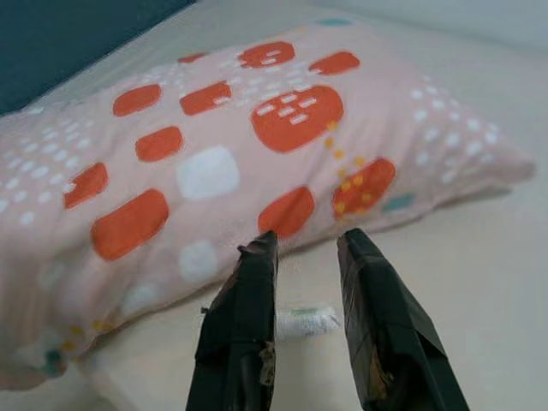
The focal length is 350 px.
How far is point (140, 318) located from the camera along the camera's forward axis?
1.240 feet

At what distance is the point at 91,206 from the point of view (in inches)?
12.20

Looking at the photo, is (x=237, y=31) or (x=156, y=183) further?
(x=237, y=31)

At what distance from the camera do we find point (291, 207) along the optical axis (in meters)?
0.321

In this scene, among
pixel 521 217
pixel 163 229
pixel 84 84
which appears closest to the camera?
pixel 163 229

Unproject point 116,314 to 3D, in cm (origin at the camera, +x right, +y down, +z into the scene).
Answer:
(-15.0, 10.8, 32.8)

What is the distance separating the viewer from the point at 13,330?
12.16 inches

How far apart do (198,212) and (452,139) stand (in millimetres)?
255

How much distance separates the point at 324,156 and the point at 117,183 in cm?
19.1

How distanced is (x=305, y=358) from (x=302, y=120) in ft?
0.745

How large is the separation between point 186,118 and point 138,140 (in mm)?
51

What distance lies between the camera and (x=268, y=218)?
31.9cm

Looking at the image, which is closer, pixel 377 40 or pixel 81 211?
pixel 81 211

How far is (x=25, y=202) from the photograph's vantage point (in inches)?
12.76

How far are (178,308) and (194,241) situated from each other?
0.111m

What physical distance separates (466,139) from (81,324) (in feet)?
1.336

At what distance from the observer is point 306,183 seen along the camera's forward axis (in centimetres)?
32.0

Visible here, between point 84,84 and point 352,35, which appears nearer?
point 352,35

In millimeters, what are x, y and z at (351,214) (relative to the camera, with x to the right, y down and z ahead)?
(77, 14, 348)

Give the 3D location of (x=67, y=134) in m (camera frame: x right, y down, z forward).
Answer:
(-0.221, -0.071, 0.369)

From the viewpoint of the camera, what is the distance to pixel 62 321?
12.28 inches

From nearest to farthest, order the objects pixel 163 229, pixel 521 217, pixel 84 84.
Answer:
pixel 163 229 → pixel 521 217 → pixel 84 84

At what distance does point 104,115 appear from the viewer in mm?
381
